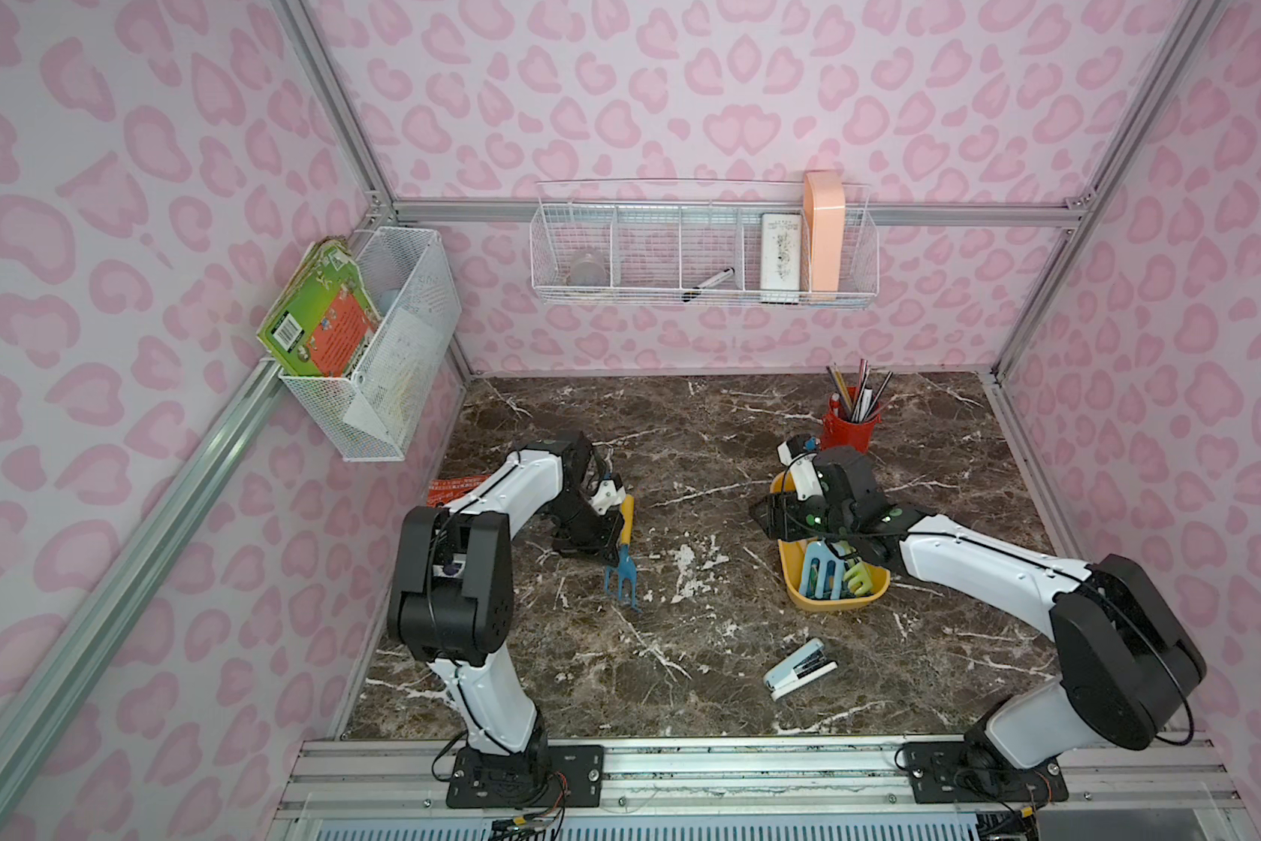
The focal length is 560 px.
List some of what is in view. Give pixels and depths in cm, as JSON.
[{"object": "pink box on shelf", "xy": [825, 193], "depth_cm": 83.1}, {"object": "green red book", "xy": [324, 321], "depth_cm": 73.4}, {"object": "white patterned card box", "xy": [780, 234], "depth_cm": 93.2}, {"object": "red pencil cup", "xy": [861, 433], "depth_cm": 105.0}, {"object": "pencils in cup", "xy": [860, 403], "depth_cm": 104.7}, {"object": "white blue stapler", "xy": [801, 669], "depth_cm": 81.9}]
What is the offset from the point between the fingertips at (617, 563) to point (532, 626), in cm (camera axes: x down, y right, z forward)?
9.4, -13.0, -2.3
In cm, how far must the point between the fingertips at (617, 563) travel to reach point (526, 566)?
16.7
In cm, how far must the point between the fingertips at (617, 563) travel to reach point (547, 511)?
18.8
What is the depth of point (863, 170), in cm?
94.1
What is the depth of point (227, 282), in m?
0.672
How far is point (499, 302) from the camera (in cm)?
113.5
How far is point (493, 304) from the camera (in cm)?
114.0
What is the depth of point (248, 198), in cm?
69.9
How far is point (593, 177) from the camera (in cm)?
94.6
